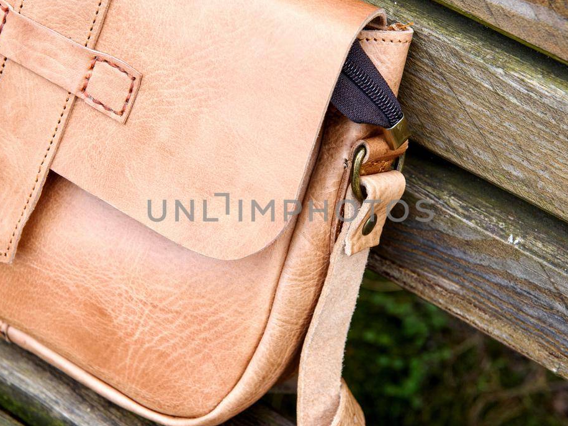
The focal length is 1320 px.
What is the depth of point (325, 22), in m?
0.498
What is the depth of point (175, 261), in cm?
54.1
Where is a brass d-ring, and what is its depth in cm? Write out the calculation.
Position in the image: (357, 171)
Opposite edges: (351, 182), (404, 153)
Span in the image = √((404 - 351)² + (182 - 153)²) = 60 px
True span ≈ 2.4 cm
Depth = focal length · true span / span in the image = 1320 · 2.4 / 60 = 52.8 cm
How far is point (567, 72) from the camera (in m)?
0.521
